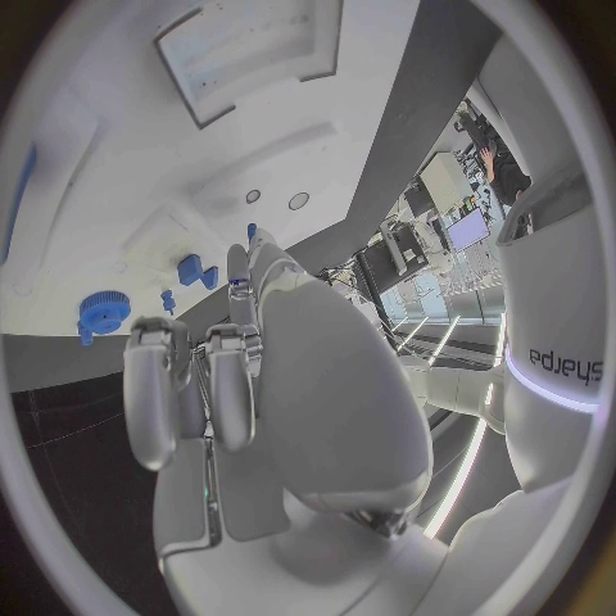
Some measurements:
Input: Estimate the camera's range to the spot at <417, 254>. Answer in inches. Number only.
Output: 45.5
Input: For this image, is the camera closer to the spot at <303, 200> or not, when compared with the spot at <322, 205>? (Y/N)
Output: Y
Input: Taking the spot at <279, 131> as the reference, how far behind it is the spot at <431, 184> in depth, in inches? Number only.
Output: 55.0
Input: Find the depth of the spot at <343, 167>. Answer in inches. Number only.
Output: 5.8
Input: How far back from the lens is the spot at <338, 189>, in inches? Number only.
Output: 7.0
